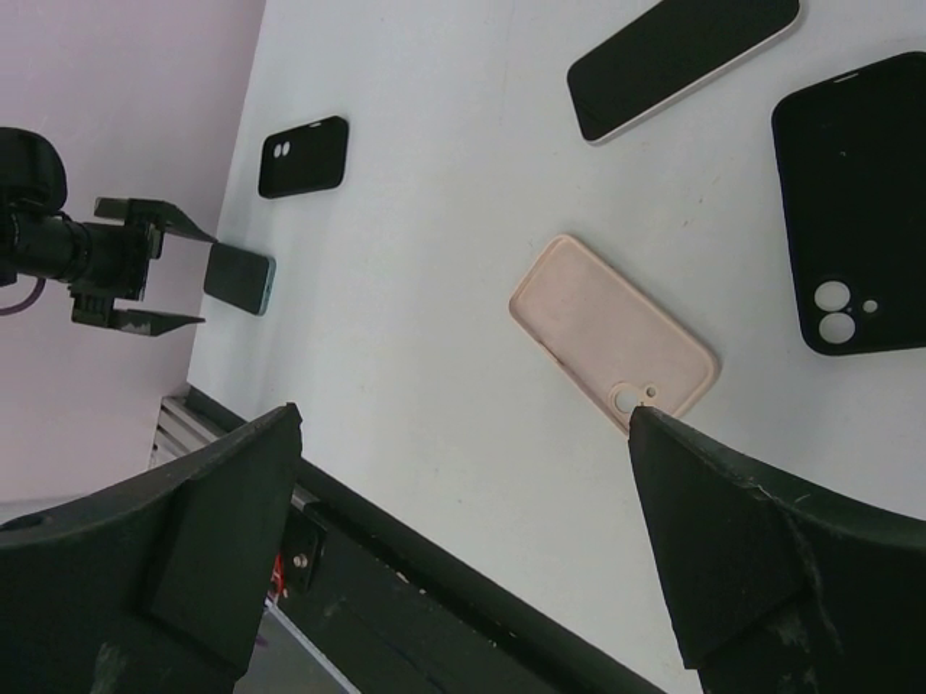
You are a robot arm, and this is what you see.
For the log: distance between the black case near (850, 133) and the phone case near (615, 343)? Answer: 6.8 inches
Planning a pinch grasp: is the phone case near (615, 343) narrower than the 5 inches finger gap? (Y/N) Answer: Y
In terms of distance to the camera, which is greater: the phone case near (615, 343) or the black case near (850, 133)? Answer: The phone case
